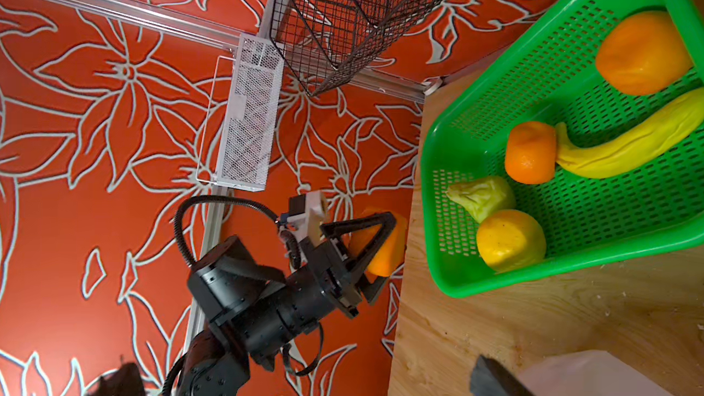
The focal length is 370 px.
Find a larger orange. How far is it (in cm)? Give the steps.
Location: (644, 57)
Endpoints: (622, 21), (659, 91)
Size in the image = sqrt((659 - 622)^2 + (91 - 21)^2) = 79 px
Actual size: about 7.4 cm
Depth = focal length * actual size / size in the image = 370 * 7.4 / 79 = 34.7 cm
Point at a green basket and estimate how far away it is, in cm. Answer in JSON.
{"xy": [666, 207], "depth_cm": 35.3}
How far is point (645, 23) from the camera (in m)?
0.352
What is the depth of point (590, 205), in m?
0.424
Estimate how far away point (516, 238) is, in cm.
44.3
